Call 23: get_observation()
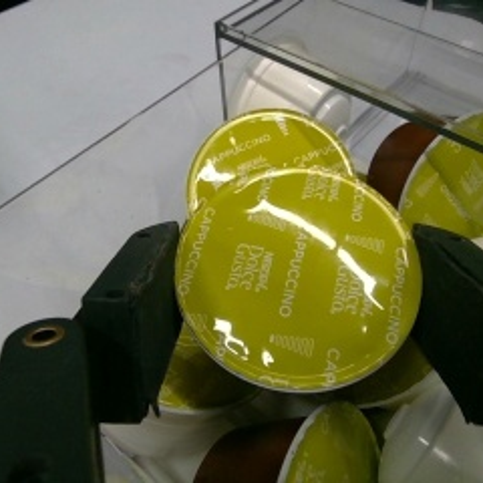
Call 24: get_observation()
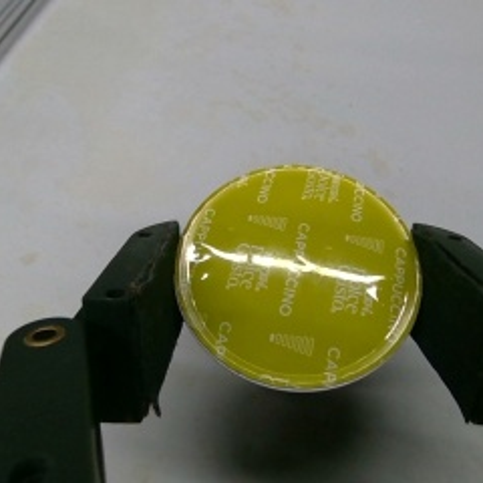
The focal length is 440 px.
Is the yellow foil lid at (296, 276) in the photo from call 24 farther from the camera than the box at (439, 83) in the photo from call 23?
no

